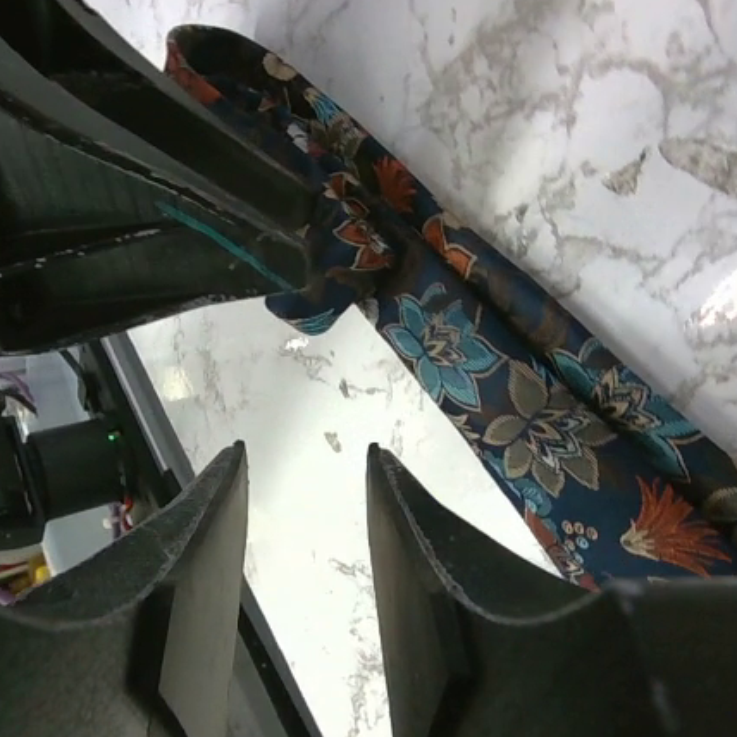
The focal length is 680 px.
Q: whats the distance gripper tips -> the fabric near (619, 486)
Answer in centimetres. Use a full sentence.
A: From the fingertips, the distance to the fabric comes to 7 cm.
